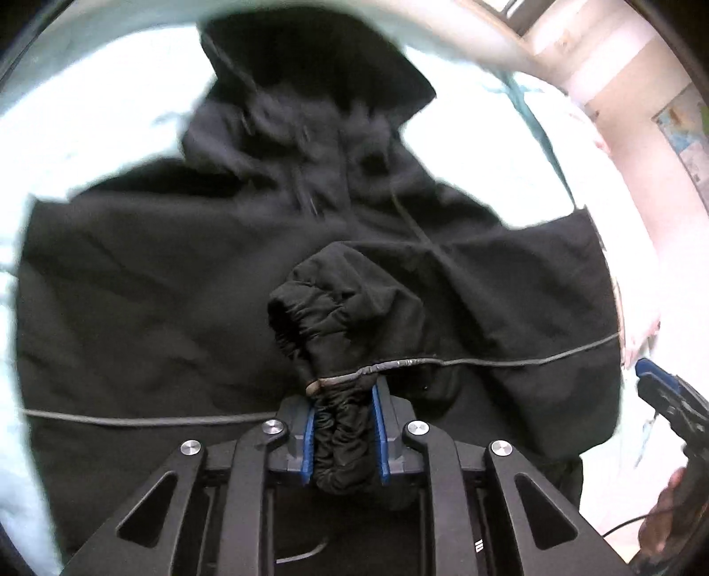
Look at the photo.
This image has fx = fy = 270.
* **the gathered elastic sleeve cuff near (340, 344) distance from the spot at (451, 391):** 7.8 centimeters
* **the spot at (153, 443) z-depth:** 10.7 centimeters
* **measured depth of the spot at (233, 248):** 16.1 centimeters
